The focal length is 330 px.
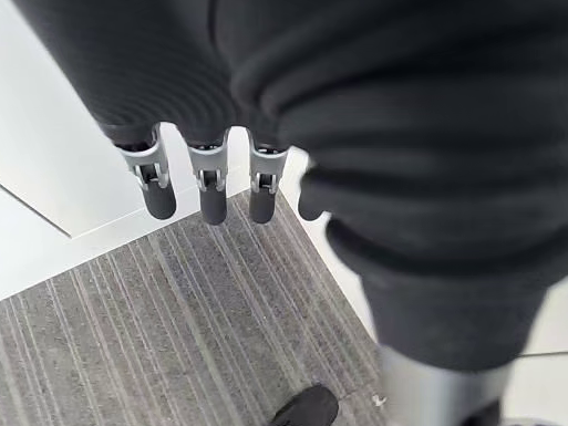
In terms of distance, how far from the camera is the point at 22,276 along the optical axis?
0.541m

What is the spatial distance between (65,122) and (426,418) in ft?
1.422

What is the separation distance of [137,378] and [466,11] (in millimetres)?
623

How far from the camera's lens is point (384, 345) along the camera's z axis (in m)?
0.080

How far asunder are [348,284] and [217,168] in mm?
478

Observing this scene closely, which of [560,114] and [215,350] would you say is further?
[215,350]

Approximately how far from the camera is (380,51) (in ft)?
0.152

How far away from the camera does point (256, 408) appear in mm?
523

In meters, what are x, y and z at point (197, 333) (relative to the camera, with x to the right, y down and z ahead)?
(-0.145, 0.203, 0.553)

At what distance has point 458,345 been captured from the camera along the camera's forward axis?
0.224 feet

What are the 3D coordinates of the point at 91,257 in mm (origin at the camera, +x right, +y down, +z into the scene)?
(-346, 80, 593)

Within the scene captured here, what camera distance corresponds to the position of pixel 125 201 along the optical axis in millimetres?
559

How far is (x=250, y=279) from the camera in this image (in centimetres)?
58.3

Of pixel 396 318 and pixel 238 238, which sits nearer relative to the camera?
pixel 396 318

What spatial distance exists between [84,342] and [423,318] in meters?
0.625

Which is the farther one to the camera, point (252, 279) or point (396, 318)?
point (252, 279)

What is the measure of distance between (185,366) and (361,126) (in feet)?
1.897

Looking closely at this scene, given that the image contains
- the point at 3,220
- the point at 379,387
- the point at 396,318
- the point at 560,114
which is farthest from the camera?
the point at 379,387

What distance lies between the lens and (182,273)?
1.914 feet

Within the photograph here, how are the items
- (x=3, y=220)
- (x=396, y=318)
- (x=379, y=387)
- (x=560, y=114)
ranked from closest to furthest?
(x=560, y=114) → (x=396, y=318) → (x=3, y=220) → (x=379, y=387)

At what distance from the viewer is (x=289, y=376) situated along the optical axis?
0.540 m

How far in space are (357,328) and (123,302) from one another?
1.320 feet

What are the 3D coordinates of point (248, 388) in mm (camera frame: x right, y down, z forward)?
(-57, 286, 531)
